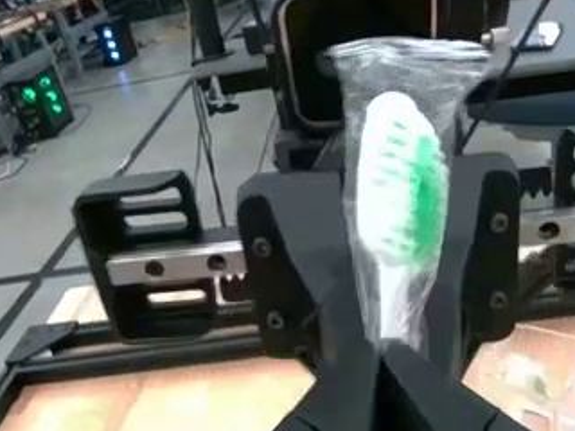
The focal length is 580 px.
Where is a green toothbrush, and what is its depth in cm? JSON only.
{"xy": [403, 171], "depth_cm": 12.3}
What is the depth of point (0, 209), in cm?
346.4
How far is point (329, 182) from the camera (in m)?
0.170
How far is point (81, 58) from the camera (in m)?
5.634
